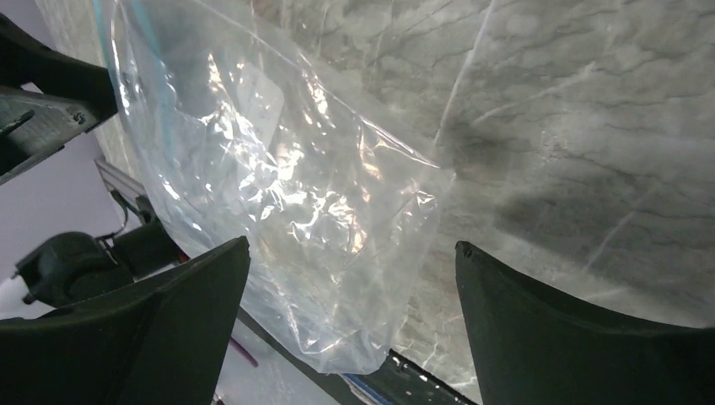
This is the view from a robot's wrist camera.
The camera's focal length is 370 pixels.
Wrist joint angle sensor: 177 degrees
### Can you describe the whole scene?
A shiny, see-through plastic bag rests on a grey surface with a veined, marble-like pattern. Two dark gripper fingers reach in from the bottom edge. On the left are black and metallic pieces of equipment, some cables and a pale area beyond the surface.

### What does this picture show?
A clear plastic bag lies on a grey marble-patterned surface, with two dark gripper fingers at the bottom of the view.

### Tell me how far into the scene the bag at (278, 194) sits, measured from the camera.
About 27.0 centimetres.

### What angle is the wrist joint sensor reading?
The wrist joint angle sensor reads 177 degrees.

### how far between point (90, 311) and the bag at (278, 194)
About 19.8 centimetres.

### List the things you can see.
A clear plastic bag, a grey marble-patterned surface, two dark gripper fingers, black and metallic equipment, and some cables.

### As seen in the photo, which lies farther from the camera: point (475, 198) or point (566, 220)?
Point (475, 198).

### Point (494, 83) and point (90, 311): which one is nearer to the camera?
Point (90, 311).

